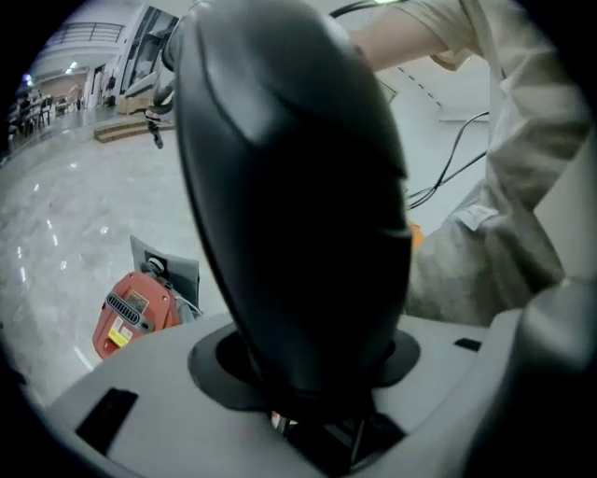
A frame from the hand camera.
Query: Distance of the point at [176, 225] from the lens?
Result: about 846 mm
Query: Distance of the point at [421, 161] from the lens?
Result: about 1852 mm
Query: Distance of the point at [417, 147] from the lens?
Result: about 1813 mm
